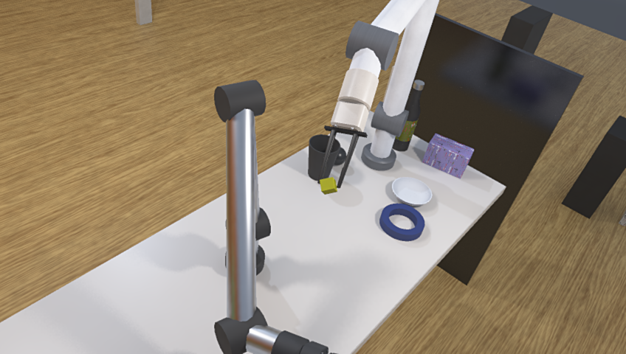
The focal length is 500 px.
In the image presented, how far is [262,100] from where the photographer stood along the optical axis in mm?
919

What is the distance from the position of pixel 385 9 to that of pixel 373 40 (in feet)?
0.366

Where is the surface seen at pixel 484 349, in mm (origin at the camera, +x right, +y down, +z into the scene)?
(653, 659, 1899)

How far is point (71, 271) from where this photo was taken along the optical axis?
6.201ft

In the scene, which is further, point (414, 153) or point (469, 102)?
point (469, 102)

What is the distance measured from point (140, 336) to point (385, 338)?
1130 mm

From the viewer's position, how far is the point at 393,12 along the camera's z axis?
3.381 feet

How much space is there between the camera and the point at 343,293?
3.667 feet

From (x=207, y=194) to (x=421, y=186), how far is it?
3.941 ft

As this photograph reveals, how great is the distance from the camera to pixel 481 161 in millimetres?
1835

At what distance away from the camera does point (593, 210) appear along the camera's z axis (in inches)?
101.30

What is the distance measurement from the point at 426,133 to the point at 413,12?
36.22 inches

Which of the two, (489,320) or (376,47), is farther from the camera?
(489,320)

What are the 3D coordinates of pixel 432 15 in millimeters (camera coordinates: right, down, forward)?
(294, -395, 1223)

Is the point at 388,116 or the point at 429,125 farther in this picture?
the point at 429,125

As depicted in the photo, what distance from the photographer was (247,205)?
2.890 feet

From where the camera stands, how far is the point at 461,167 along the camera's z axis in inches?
58.59
